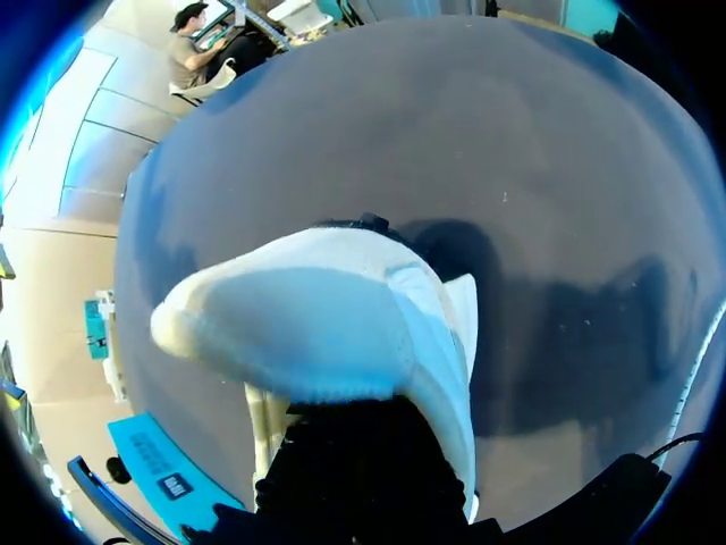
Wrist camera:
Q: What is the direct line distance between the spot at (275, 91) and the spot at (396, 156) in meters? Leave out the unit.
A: 0.177
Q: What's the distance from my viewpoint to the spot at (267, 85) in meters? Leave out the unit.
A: 0.197
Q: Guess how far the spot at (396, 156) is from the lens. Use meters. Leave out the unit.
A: 0.141
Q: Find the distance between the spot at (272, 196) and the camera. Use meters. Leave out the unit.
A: 0.177
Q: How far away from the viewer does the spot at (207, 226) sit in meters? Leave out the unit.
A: 0.213
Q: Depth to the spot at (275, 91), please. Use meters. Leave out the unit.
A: 0.190
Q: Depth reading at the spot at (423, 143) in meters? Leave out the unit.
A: 0.135
